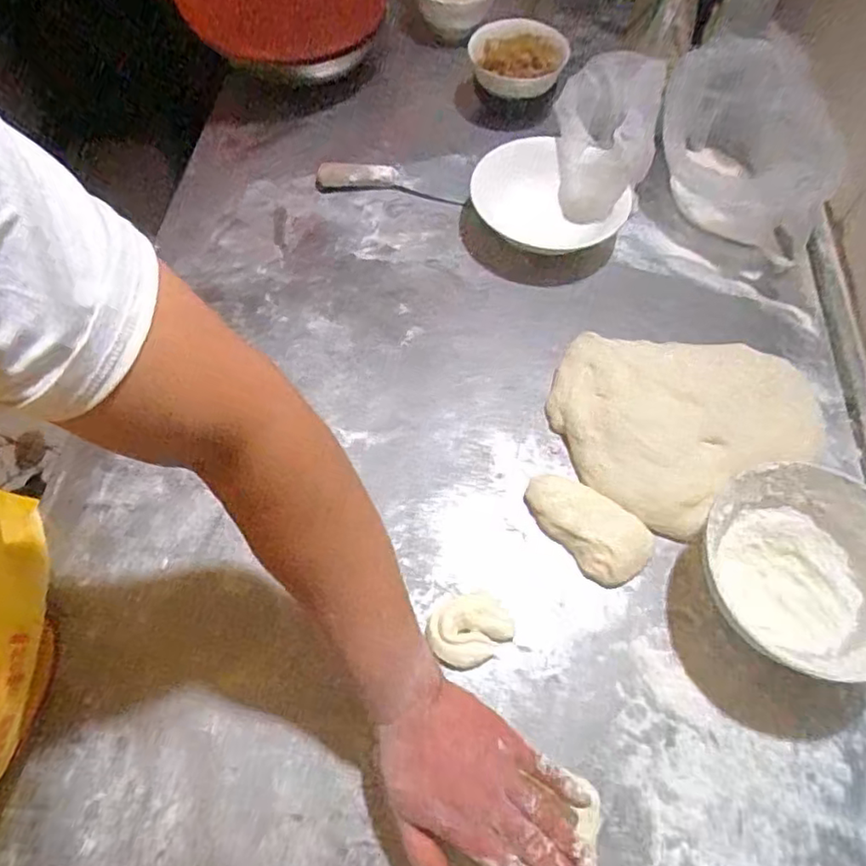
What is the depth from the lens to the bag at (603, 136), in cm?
72.5
